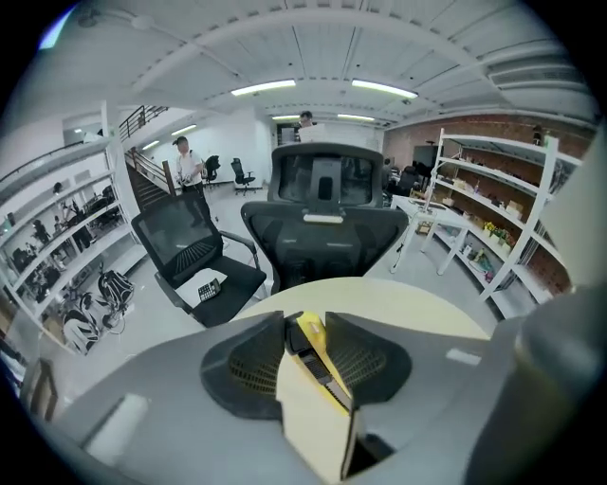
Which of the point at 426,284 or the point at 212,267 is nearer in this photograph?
the point at 212,267

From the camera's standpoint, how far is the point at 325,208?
308 mm

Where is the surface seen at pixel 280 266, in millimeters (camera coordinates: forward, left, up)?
(627, 100, -117)

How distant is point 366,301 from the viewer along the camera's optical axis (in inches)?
16.68

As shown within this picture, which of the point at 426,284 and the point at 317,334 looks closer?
the point at 317,334

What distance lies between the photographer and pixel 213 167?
3916mm

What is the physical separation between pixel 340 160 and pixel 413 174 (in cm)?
364.5

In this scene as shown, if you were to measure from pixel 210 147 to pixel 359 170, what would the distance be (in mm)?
5748

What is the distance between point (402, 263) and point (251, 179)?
15.034 ft

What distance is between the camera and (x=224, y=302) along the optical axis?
73.7 cm

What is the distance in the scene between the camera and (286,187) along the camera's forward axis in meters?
0.38

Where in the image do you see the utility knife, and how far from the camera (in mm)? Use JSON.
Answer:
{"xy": [318, 367], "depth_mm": 92}

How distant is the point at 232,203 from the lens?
3.75 m

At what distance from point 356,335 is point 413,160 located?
14.550 feet

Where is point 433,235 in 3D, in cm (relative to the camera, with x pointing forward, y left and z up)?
(214.4, -248.1, 9.8)

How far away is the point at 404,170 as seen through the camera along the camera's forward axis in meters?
2.77

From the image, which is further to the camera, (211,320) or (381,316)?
(211,320)

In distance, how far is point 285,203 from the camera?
353 millimetres
